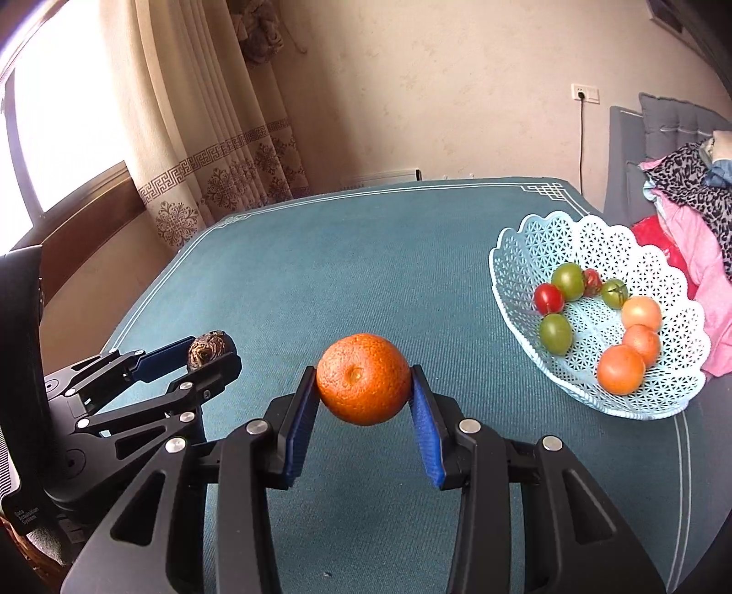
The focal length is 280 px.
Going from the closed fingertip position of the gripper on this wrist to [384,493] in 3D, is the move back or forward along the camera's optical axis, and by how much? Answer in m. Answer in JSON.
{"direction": "forward", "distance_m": 0.021}

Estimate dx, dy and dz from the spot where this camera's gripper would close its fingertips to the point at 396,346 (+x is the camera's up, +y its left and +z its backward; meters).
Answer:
(-0.001, -0.027, -0.104)

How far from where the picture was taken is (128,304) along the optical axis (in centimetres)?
53.8

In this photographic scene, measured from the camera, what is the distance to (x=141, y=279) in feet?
1.893

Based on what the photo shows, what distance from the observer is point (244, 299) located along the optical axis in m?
0.333

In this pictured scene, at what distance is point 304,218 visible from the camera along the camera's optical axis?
18.60 inches

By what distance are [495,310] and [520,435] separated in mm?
117

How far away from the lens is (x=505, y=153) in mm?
1121

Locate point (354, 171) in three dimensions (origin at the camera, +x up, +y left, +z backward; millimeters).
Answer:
(675, 46, -1354)

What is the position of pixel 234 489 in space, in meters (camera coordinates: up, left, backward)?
(-0.044, 0.030, -0.049)

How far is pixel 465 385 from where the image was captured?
0.630 ft

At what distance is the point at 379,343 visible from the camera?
10.7 centimetres

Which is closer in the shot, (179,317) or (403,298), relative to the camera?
(403,298)

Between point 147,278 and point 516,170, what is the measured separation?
5.218 feet

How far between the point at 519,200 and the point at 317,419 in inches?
16.09

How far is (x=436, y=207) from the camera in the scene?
1.309 ft

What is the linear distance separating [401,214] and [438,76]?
1.082 meters

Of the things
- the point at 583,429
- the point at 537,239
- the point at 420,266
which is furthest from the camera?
the point at 420,266

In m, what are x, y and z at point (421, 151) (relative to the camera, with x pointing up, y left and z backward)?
(0.735, -0.285, -1.216)

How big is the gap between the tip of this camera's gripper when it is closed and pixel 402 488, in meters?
0.089

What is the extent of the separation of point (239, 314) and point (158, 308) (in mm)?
194

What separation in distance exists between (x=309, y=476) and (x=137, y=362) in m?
0.139

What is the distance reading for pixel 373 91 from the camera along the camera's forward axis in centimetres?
104.5

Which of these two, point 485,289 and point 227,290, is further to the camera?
point 227,290

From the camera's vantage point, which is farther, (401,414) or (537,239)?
(537,239)

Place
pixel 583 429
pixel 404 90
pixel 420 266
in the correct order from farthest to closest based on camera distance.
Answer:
pixel 404 90 → pixel 420 266 → pixel 583 429

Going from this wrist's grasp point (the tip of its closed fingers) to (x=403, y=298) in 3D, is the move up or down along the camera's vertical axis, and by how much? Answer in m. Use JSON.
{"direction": "up", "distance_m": 0.039}
